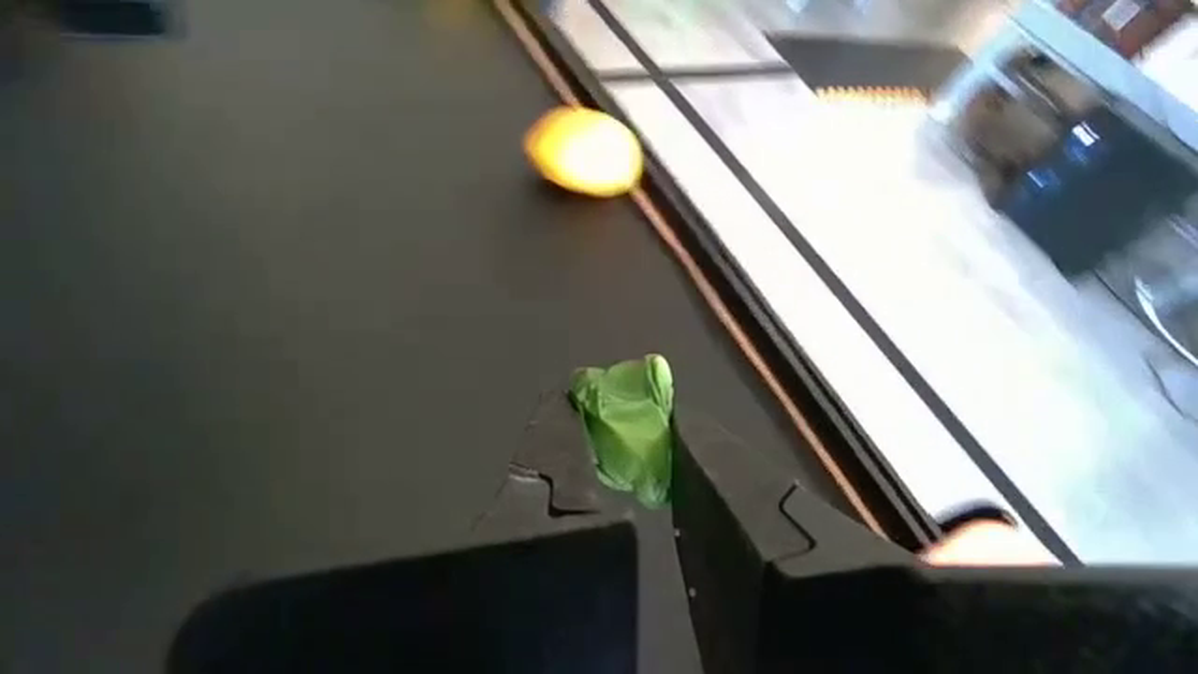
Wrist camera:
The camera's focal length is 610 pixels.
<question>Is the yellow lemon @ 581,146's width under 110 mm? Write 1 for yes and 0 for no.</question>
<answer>1</answer>
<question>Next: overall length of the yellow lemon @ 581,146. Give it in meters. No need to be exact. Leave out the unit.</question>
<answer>0.08</answer>
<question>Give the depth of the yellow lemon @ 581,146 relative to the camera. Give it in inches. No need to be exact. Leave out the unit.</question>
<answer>17</answer>
